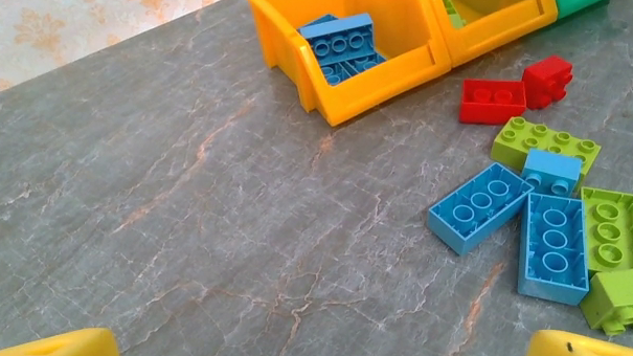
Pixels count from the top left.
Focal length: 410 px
The camera is separated from the blue lego at <552, 172> by 26.1 cm.
The sideways correction needed to align the end effector with the blue brick at <480, 206> is 10.1 cm to the right.
In the left-right direction, the blue lego at <552, 172> is displaced from the claw by 14.7 cm to the right.
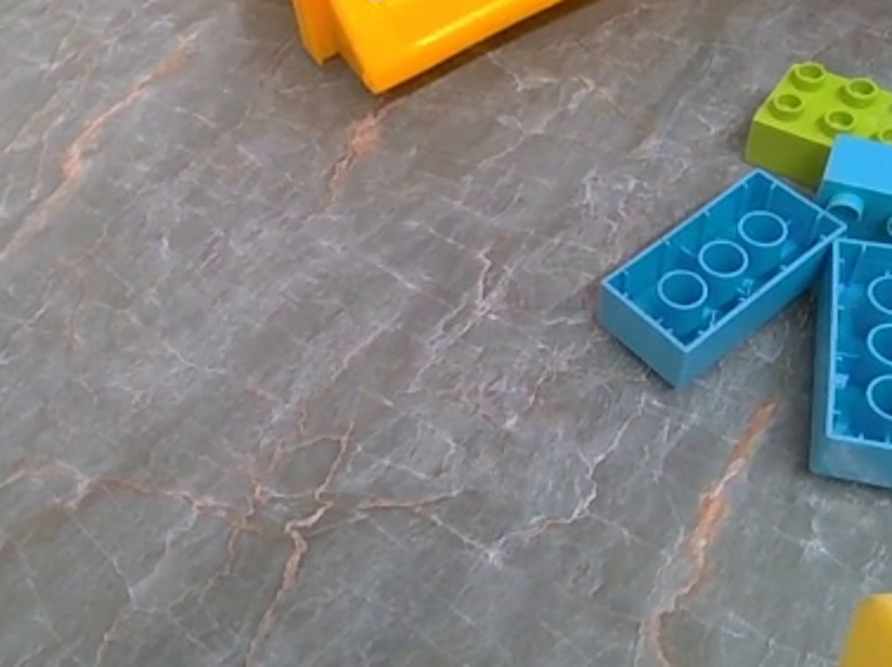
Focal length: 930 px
The camera is separated from the blue brick at <890, 190> by 25.2 cm.
The sideways correction needed to align the end effector with the blue lego at <744, 256> is 10.0 cm to the right.
In the left-right direction, the blue brick at <890, 190> is displaced from the claw by 13.9 cm to the right.
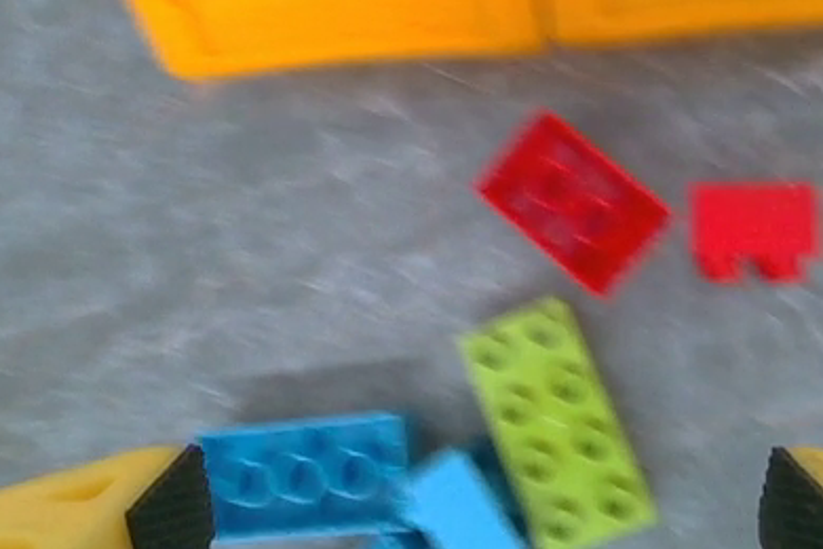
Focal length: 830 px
The camera is separated from the small blue lego at <296, 478> by 23.7 cm.
The sideways correction needed to align the end effector with the red two-by-two studded plastic brick at <560, 191> is 2.2 cm to the right.
In the left-right direction, the small lime green brick at <579, 478> is displaced from the claw by 2.6 cm to the right.
